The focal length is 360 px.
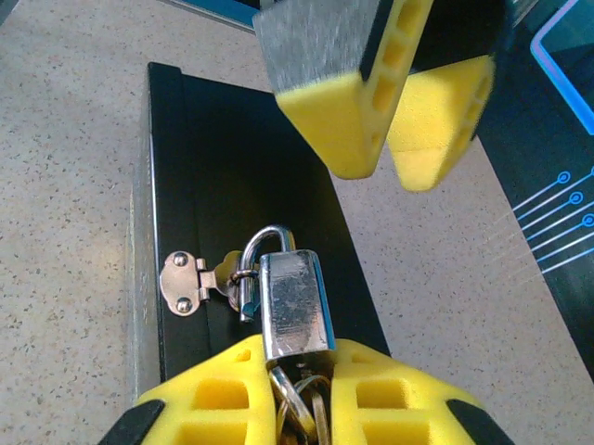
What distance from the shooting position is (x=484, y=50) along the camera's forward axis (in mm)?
146

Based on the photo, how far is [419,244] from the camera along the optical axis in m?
0.45

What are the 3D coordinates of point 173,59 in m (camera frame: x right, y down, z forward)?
(-0.157, -0.209, 0.452)

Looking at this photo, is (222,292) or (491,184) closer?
(222,292)

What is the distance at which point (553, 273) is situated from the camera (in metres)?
0.50

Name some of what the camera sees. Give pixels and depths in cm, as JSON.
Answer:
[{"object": "small silvery padlock", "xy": [295, 301], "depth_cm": 8.0}]

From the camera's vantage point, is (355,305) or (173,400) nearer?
(173,400)

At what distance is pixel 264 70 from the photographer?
1.690 feet

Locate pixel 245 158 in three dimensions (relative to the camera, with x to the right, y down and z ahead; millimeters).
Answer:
(-24, -30, 163)

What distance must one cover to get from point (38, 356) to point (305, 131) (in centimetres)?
24.2

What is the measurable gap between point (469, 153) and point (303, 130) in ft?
1.91

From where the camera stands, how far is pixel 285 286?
8.3 centimetres

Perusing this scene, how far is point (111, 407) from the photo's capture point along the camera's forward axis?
0.24m

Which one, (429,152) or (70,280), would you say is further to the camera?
(70,280)

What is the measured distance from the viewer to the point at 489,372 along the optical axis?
1.249 feet

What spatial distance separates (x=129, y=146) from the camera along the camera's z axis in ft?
1.17

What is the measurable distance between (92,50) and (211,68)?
13.6 centimetres

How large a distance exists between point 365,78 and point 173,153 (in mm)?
84
